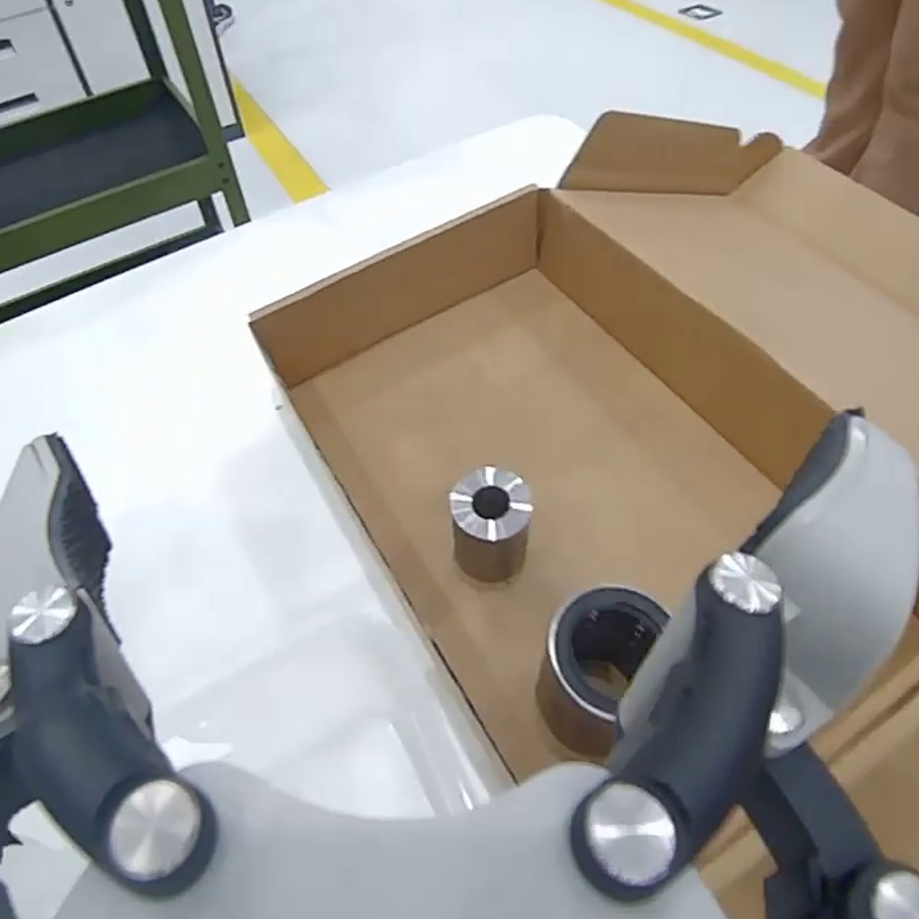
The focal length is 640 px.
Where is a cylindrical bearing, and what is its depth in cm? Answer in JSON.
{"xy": [488, 501], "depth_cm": 30.3}
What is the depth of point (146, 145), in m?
1.003
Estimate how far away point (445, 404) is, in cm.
39.2
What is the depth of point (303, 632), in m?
0.320
